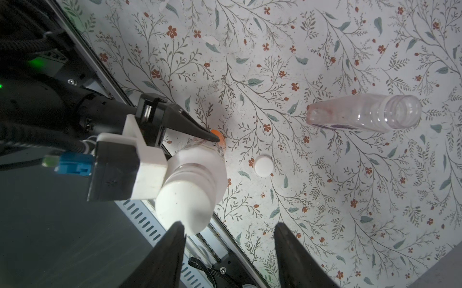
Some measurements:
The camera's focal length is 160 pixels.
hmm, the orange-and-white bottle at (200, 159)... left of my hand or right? Left.
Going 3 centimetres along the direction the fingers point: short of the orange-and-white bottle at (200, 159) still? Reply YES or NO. YES.
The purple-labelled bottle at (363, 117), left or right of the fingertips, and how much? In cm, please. Right 17.5 centimetres.
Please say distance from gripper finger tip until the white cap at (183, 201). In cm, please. 4.5 centimetres.
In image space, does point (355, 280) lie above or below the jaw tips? Below.
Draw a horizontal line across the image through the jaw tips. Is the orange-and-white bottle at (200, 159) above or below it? Above.
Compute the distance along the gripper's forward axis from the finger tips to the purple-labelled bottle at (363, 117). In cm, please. 14.2 centimetres.
